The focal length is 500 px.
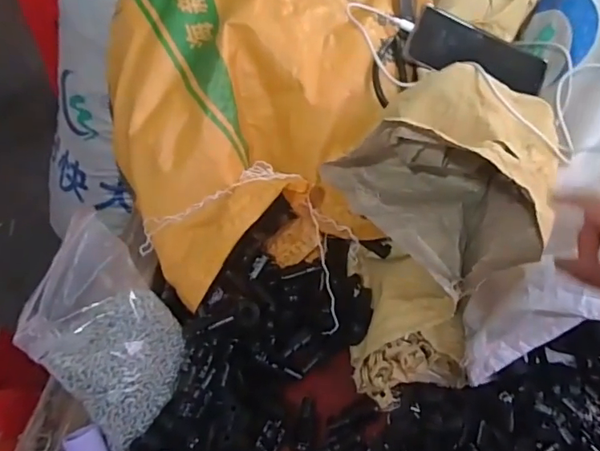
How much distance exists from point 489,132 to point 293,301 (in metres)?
0.274

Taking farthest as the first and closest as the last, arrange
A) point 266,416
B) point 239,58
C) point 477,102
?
point 239,58 → point 266,416 → point 477,102

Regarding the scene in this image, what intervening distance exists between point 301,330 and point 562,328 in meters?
0.273

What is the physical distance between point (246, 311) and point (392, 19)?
37.5 centimetres

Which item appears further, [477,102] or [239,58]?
[239,58]

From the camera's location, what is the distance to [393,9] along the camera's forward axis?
58.9cm

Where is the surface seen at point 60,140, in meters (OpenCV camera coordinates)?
(-0.559, -0.198, 1.232)

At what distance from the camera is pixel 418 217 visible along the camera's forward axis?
0.531 metres

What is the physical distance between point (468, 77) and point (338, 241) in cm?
25.6

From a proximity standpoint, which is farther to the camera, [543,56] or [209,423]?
[543,56]

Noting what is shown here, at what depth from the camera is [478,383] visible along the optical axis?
1.599 feet

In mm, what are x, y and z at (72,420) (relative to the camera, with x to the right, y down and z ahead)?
(-227, 197, 521)

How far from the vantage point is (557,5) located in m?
0.585

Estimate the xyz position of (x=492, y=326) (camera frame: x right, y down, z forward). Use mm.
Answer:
(185, 96, 463)

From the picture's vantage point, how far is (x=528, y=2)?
0.586m

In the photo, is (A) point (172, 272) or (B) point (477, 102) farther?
(A) point (172, 272)

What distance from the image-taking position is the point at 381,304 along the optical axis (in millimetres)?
519

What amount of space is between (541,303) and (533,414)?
0.391 feet

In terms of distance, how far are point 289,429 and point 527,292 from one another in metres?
0.273

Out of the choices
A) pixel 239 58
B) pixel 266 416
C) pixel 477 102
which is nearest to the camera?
pixel 477 102

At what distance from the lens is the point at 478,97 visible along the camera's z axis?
45.8 cm

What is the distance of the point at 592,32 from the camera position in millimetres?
540

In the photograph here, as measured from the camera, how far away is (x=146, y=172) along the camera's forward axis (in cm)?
55.9
